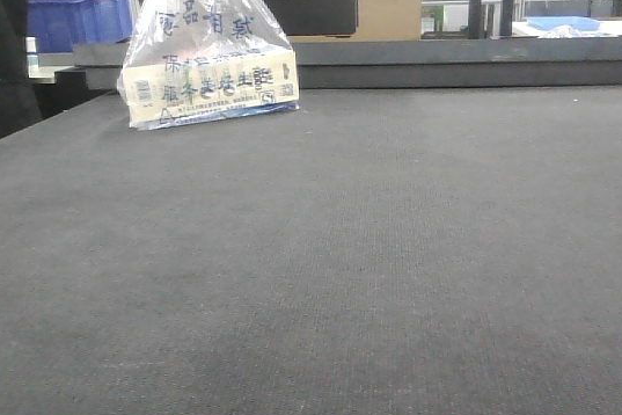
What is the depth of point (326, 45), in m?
0.995
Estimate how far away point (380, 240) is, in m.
0.443
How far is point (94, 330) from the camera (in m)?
0.335
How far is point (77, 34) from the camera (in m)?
1.681
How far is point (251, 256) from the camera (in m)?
0.417
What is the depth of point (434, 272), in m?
0.392
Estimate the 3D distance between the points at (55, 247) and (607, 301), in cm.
40.5
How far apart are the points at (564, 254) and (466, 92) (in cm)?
60.9
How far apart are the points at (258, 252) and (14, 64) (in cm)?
103.0
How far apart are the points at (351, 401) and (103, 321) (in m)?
0.168
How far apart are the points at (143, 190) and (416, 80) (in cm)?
57.3
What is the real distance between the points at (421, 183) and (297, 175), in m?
0.129
